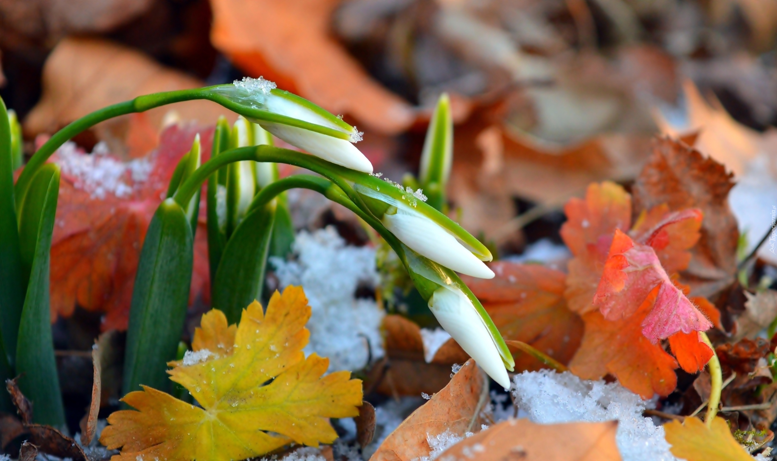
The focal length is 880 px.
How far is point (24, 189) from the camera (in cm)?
14.5
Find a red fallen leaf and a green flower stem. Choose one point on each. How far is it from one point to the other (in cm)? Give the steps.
Red fallen leaf: pixel (114, 225), depth ~ 16.2 cm
Green flower stem: pixel (147, 105), depth ~ 12.8 cm
Gap in the image plane ~ 2.3 cm
Depth gap = 16.2 - 12.8 = 3.4 cm
Total distance = sqrt(gap in the image plane**2 + depth gap**2) = sqrt(2.3**2 + 3.4**2) = 4.1 cm
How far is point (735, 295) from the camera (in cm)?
17.4
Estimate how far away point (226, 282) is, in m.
0.149
